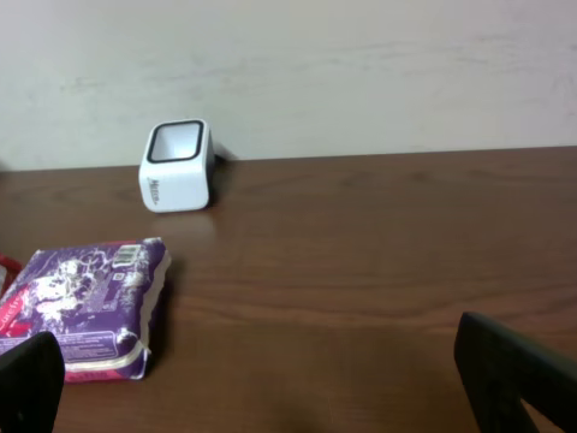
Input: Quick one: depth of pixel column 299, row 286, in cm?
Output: About 37.0 cm.
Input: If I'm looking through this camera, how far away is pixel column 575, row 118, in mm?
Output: About 562 mm.
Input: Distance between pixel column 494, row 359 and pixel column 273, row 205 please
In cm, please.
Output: About 42.7 cm.
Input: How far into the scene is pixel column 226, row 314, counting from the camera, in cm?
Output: I'd estimate 34.3 cm.
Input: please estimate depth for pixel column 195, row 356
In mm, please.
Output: 306 mm.
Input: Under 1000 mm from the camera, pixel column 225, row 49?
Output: Yes
